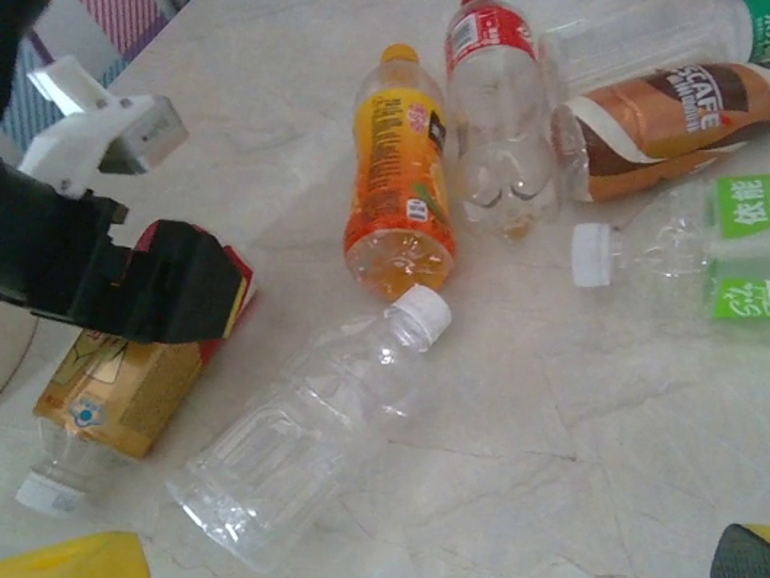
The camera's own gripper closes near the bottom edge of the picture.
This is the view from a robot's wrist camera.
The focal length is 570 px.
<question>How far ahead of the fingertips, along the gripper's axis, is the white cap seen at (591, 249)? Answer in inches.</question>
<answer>8.1 inches</answer>
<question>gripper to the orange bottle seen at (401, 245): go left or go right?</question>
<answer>Left</answer>
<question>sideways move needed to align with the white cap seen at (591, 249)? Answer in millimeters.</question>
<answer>81 millimeters to the right</answer>
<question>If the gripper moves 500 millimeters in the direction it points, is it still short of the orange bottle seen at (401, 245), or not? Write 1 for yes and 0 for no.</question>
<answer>0</answer>
